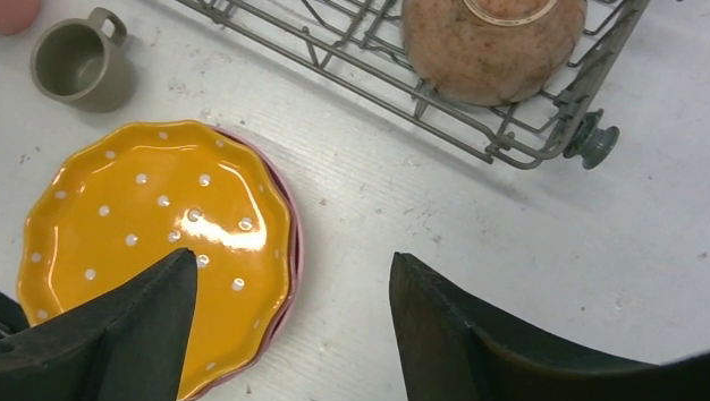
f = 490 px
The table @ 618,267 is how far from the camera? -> 37.4 centimeters
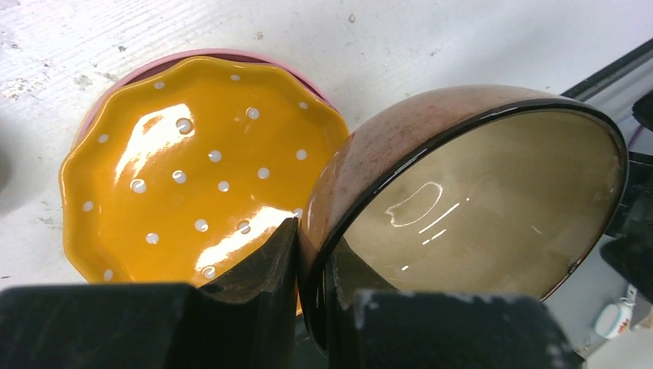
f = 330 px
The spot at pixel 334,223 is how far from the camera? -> 9.2 centimeters
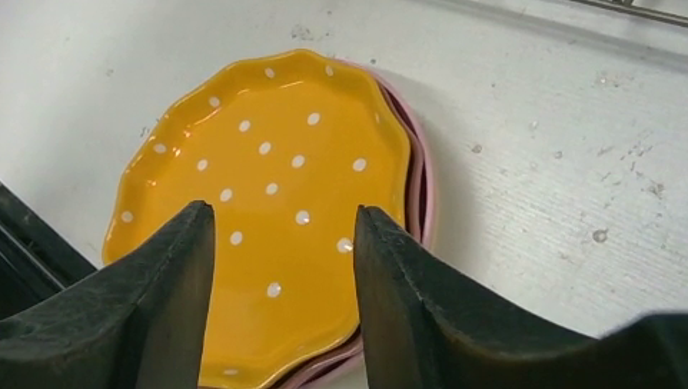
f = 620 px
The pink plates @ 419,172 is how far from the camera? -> 31.2 centimeters
